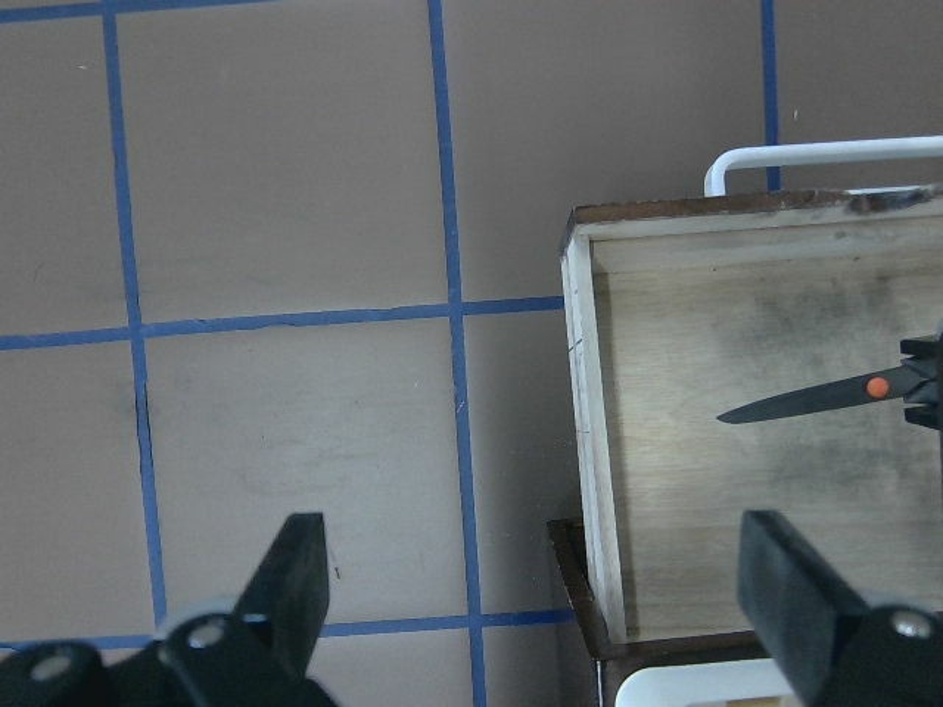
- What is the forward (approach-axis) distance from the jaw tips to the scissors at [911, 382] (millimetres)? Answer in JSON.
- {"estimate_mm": 184}
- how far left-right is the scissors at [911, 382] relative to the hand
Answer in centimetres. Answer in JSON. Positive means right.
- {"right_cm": 19.5}
